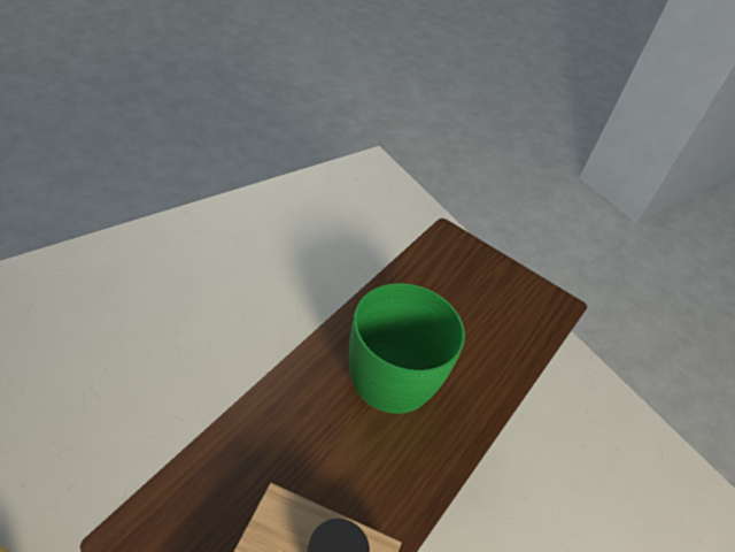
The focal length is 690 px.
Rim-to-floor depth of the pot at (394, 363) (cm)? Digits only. 9
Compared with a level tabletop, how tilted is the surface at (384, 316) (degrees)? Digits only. 83
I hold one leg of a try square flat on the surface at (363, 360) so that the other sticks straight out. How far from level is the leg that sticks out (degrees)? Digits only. 2
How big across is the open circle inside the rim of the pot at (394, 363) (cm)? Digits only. 12
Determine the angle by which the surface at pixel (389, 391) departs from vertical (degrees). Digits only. 5
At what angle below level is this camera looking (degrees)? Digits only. 46
